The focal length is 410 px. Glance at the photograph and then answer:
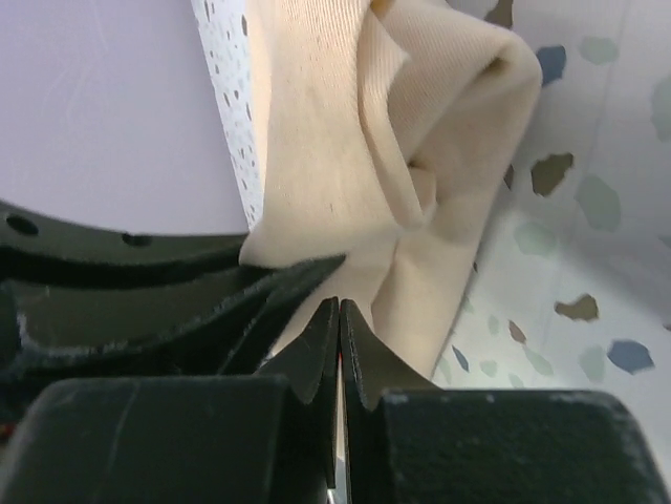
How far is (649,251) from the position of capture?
0.396ft

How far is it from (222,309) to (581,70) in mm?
130

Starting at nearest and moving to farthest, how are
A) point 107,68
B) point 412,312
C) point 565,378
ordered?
1. point 565,378
2. point 412,312
3. point 107,68

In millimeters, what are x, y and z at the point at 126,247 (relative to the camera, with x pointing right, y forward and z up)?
(-69, 129, 4)

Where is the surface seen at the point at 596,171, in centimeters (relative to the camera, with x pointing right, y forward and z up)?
(7.8, 12.7, 2.7)

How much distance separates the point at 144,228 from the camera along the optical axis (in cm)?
67.8

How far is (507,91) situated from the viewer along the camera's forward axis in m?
0.118

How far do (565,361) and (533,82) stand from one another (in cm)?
11.0

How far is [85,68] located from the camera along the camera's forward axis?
0.548 m

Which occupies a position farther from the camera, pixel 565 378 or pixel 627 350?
pixel 565 378

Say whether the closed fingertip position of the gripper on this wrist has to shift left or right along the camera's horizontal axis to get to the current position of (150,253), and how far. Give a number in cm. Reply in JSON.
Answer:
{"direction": "left", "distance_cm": 6.1}

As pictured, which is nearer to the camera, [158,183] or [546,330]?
[546,330]

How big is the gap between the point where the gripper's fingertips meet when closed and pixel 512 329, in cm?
8.9

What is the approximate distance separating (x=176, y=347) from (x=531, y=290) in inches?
5.34

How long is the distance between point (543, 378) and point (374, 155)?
147mm

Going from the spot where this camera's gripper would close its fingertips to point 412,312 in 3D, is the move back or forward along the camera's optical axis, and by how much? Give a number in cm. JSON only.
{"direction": "forward", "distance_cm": 6.8}

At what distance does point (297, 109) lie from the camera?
88 mm

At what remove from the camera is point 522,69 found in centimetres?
10.8

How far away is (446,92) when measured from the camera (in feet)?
0.322

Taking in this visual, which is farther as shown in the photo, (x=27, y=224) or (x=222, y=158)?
(x=222, y=158)

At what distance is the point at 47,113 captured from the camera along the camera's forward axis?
0.551 metres

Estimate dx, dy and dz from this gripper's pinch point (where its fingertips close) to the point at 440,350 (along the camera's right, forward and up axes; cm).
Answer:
(6.1, 10.4, -3.8)

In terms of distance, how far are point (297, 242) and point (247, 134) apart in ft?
1.384

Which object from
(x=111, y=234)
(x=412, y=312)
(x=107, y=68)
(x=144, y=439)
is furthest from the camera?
(x=107, y=68)

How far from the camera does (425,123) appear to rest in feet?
0.340

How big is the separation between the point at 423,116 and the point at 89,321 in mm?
97

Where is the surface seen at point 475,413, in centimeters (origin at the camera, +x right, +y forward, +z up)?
(1.0, 3.2, -1.2)
